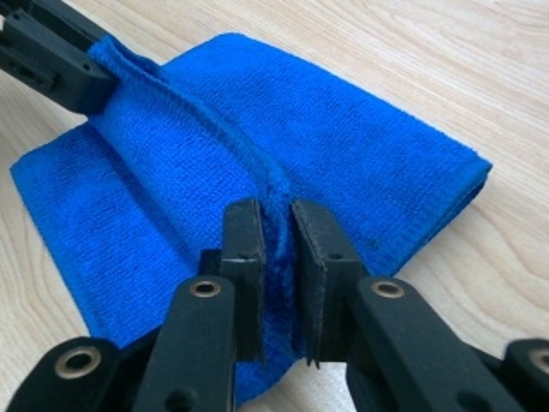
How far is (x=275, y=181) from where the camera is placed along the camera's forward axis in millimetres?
107

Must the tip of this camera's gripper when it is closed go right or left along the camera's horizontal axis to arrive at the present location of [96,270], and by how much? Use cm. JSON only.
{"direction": "left", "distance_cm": 6.1}

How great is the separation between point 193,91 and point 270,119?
0.134 ft

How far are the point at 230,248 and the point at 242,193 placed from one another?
39 mm

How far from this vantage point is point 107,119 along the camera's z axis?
136 mm

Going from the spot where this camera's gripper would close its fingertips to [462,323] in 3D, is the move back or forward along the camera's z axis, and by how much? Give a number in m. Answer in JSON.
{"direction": "forward", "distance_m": 0.018}

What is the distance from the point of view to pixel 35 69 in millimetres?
125

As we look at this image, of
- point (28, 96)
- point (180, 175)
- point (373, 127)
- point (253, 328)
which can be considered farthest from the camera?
point (28, 96)

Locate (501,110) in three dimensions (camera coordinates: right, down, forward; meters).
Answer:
(0.108, -0.046, 0.188)

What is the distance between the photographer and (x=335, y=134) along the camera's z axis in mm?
148

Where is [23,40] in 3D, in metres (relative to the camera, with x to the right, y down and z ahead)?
(-0.088, -0.058, 0.122)

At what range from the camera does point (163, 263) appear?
0.12 metres

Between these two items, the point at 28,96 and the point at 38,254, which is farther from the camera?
the point at 28,96

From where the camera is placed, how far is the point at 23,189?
0.501 feet

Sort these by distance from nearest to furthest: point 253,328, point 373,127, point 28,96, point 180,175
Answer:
point 253,328, point 180,175, point 373,127, point 28,96

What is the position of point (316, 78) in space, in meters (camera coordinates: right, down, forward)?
(0.019, -0.059, 0.174)

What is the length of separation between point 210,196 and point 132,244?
0.129 ft

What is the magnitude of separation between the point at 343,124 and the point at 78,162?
11.6 centimetres

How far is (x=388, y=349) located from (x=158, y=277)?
0.08 m

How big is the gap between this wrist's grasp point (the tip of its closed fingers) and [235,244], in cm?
3.5

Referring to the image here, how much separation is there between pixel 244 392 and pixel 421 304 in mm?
51

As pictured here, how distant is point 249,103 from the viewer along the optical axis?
170mm

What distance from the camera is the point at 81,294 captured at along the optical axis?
0.12m

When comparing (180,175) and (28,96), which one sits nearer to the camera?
(180,175)

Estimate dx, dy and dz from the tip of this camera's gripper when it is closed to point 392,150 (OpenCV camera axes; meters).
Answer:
(0.041, -0.025, 0.018)

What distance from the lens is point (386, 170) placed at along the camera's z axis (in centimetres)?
12.5

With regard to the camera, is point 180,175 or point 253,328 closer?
point 253,328
